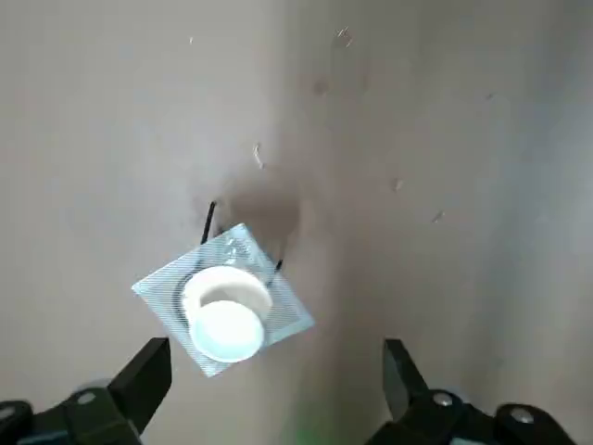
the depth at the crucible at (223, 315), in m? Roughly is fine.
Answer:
0.33
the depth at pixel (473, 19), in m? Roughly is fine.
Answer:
0.38
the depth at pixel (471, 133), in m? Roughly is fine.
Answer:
0.42
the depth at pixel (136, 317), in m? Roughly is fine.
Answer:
0.50
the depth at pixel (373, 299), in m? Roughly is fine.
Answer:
0.50
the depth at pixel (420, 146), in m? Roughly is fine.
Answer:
0.43
